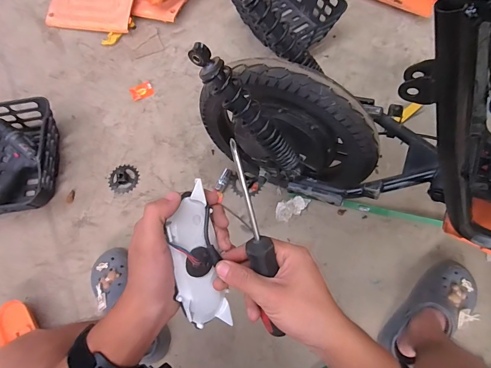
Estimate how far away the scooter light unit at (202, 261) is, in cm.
32.1
